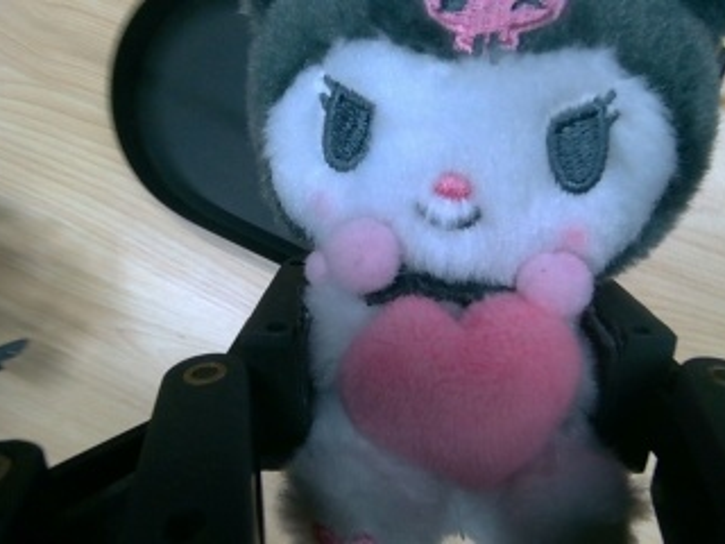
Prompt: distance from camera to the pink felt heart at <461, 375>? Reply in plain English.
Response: The distance from the camera to the pink felt heart at <461, 375> comes out to 6.7 centimetres.

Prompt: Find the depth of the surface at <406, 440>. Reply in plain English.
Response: The picture puts the surface at <406, 440> at a depth of 6.9 centimetres.

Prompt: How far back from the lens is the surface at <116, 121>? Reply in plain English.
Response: The camera is separated from the surface at <116, 121> by 30.3 centimetres.

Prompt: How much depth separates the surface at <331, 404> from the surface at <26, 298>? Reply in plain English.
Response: The range offset of the surface at <26, 298> beyond the surface at <331, 404> is 26.8 centimetres.

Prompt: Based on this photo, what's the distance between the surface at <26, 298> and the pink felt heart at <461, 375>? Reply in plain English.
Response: The actual distance between the surface at <26, 298> and the pink felt heart at <461, 375> is close to 36.6 centimetres.

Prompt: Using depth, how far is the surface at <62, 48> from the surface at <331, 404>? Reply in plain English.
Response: The surface at <62, 48> and the surface at <331, 404> sit about 35.1 centimetres from each other.

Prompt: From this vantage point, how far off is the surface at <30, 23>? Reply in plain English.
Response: The surface at <30, 23> sits 32.7 centimetres from the camera.

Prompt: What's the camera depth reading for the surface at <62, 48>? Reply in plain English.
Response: Along the camera's viewing axis, the surface at <62, 48> is 32.6 centimetres out.

